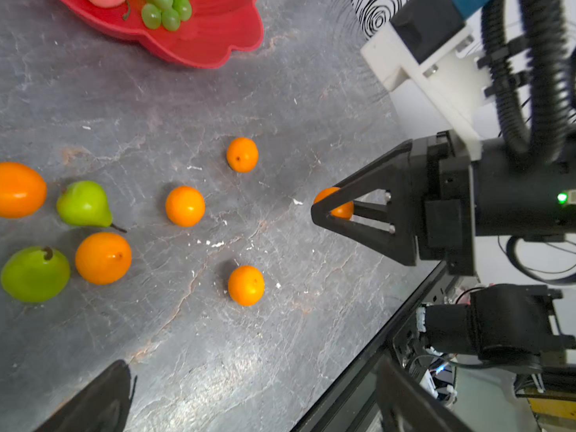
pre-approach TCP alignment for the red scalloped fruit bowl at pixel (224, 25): Left 34 mm; up 137 mm.
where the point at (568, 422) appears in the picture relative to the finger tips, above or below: Below.
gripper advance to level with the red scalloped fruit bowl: 305 mm.
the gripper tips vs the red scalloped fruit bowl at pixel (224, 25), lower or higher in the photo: Lower.
